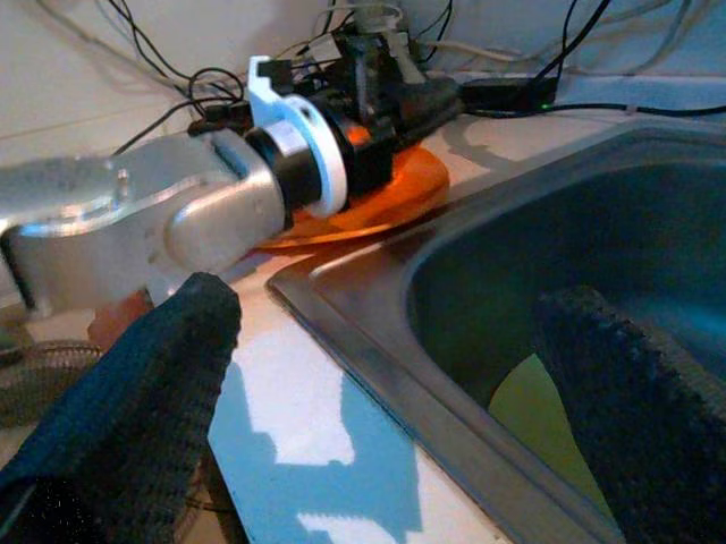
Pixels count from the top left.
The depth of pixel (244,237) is 23.7 cm.
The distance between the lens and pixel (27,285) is 19.3 cm.
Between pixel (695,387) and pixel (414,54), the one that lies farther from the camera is pixel (414,54).
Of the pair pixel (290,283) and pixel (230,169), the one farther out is pixel (290,283).
